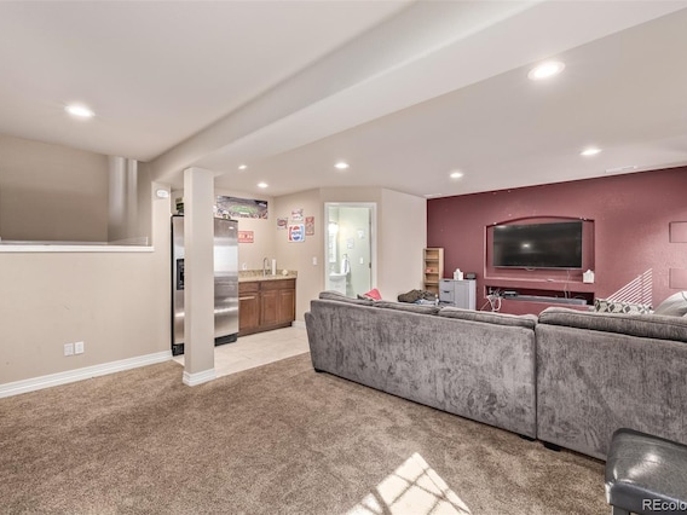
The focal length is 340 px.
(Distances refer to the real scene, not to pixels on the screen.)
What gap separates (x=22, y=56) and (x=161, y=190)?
2.23 meters

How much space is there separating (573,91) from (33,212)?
603 centimetres

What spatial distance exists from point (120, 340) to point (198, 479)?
254cm

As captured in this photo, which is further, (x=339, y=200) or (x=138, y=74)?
(x=339, y=200)

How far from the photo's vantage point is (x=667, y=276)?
4.78m

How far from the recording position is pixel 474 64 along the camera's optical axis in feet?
5.10

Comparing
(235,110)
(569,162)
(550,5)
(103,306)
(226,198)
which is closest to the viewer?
(550,5)

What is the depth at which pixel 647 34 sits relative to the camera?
179cm

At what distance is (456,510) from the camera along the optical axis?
1687 mm

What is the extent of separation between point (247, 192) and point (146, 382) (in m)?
3.52

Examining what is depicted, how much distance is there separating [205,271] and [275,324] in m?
2.47

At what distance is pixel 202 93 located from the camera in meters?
2.34

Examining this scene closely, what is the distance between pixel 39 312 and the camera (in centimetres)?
321

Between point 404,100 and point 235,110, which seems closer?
point 404,100

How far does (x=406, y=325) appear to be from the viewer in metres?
2.79

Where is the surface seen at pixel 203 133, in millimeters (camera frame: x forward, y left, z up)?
(3003, 1267, 1121)

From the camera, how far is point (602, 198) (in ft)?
17.3

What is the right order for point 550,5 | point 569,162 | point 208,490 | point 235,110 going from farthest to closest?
point 569,162
point 235,110
point 208,490
point 550,5

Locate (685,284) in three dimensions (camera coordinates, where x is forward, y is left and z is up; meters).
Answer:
(4.64, -4.56, -0.36)

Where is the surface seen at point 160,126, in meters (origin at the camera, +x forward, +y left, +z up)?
(2.92, 1.62, 1.16)

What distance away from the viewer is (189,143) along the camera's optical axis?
323 centimetres

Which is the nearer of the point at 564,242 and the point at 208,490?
the point at 208,490

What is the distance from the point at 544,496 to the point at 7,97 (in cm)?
425
